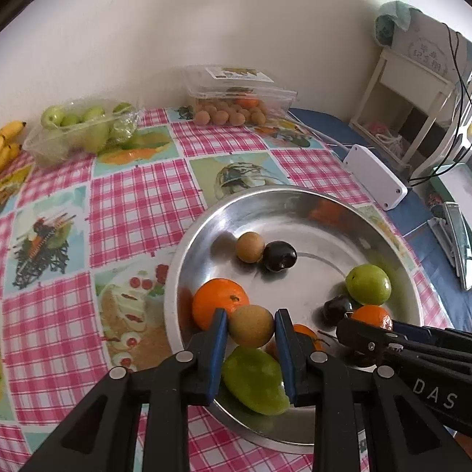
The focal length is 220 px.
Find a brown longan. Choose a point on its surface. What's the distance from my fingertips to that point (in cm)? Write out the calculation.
Where the fingertips would meet: pixel (248, 313), depth ≈ 13.1 cm
Brown longan: pixel (250, 325), depth ≈ 11.1 cm
Ahead = object depth − fingertip depth = 11.1 − 13.1 = -2.0 cm
Right of the fingertips ≈ 0.1 cm
Down from the fingertips ≈ 0.1 cm
Straight-line distance = √(ahead² + right² + down²) = √((-2.0)² + 0.1² + 0.1²) = 2.0 cm
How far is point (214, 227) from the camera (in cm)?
17.9
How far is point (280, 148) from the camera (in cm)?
31.0
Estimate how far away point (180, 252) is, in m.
0.153
